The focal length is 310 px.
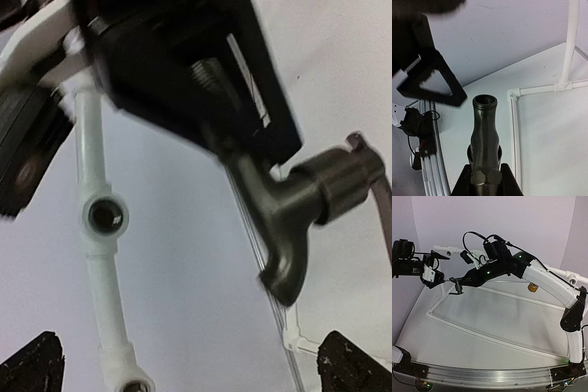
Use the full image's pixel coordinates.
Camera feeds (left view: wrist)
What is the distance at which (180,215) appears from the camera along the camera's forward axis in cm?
71.3

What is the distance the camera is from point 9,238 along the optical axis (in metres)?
0.544

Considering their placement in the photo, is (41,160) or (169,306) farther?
(169,306)

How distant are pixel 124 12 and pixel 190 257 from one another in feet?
2.013

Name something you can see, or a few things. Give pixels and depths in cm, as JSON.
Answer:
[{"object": "faucet", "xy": [318, 201], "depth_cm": 10.9}]

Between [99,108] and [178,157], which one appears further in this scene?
[178,157]

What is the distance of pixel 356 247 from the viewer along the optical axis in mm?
440

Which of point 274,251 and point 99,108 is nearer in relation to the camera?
point 274,251

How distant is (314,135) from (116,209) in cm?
40.1

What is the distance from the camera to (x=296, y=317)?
1.867 feet

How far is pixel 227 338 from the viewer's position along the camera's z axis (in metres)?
0.608

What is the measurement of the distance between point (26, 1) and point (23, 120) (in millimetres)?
87

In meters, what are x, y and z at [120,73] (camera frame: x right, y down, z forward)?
(-0.026, -0.043, 0.100)

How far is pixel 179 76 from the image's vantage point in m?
0.099

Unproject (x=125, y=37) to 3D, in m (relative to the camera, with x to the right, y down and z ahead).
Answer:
(-0.023, -0.053, 0.091)

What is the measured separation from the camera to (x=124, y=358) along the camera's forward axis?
23.1 cm

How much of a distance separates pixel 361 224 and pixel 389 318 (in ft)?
0.509

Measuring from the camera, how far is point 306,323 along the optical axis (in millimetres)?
546
